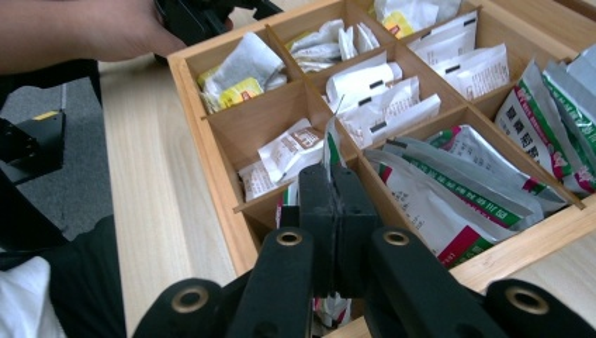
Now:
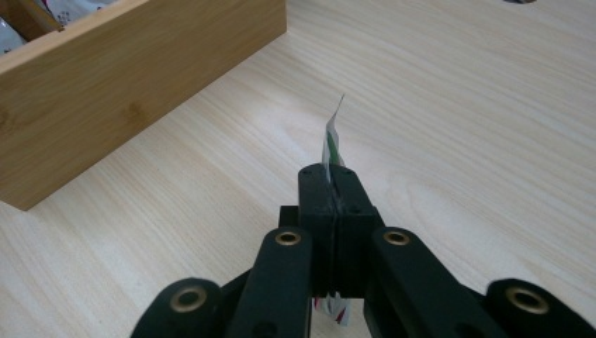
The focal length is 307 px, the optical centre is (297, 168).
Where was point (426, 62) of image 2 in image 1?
out of view
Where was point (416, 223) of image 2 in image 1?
out of view
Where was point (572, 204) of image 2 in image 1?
out of view
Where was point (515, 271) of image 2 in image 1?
out of view
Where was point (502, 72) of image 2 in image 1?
out of view
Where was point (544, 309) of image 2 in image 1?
on the gripper
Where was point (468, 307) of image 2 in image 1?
on the gripper
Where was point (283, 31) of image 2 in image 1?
out of view
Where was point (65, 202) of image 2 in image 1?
out of view
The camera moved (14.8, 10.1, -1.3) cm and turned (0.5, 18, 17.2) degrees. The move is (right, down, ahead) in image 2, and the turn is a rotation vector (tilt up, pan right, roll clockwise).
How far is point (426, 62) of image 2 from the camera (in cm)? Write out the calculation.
Match in image 1: out of view, so can't triangulate
Estimated depth: about 24.6 cm
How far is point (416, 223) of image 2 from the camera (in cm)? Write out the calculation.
Match in image 1: out of view, so can't triangulate
Estimated depth: about 17.4 cm
